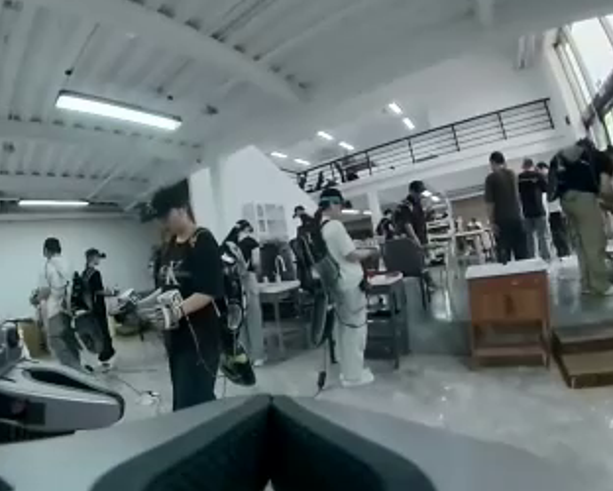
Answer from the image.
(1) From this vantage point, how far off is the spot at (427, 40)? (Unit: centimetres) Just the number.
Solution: 260.3
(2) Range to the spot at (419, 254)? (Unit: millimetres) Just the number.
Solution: 3496
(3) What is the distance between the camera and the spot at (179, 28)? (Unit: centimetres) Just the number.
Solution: 184.1
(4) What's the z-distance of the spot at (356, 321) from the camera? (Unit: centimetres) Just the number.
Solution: 239.2
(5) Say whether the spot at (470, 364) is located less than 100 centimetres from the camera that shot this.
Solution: No.
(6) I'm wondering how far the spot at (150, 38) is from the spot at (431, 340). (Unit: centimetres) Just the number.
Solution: 366.7
